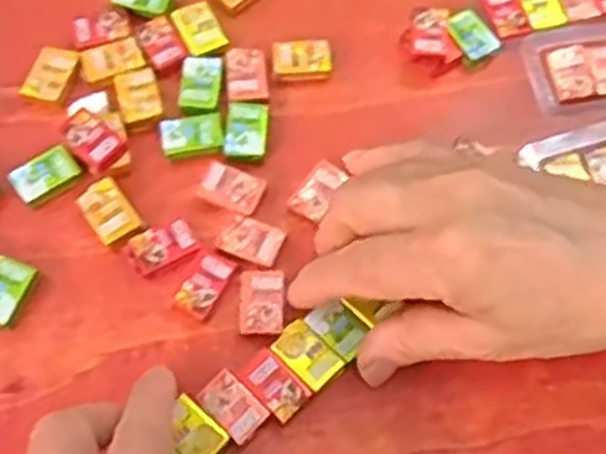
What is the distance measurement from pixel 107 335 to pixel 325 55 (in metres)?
0.15

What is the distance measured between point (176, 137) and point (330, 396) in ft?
0.41

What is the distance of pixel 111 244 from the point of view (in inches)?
13.15

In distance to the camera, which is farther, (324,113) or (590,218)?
(324,113)

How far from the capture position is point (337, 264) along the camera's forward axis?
0.29 meters

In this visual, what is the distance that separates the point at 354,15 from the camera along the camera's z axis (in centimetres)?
37.8

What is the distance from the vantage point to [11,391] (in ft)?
1.04

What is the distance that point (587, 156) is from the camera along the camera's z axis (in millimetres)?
347

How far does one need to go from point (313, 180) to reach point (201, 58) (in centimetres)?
7.6

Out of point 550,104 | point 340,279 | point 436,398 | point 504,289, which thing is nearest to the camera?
point 504,289

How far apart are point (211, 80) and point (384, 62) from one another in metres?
0.08

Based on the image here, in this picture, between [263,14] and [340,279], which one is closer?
[340,279]

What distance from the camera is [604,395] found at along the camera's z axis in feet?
1.04

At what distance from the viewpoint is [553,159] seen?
0.35 meters

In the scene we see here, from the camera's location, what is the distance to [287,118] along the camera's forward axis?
36.0 centimetres

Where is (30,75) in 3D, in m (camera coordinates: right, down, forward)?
(-0.117, -0.066, 0.357)

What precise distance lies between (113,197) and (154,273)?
3.6 centimetres

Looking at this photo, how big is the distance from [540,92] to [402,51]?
0.210ft

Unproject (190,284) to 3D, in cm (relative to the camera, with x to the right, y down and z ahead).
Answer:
(-4.4, 2.3, 32.5)

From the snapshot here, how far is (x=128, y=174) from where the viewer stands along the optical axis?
347 millimetres

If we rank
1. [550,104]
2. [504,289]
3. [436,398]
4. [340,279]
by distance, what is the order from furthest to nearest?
[550,104] → [436,398] → [340,279] → [504,289]

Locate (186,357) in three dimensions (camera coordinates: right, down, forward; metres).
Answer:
(-0.045, 0.051, 0.322)

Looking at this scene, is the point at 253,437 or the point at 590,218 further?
the point at 253,437
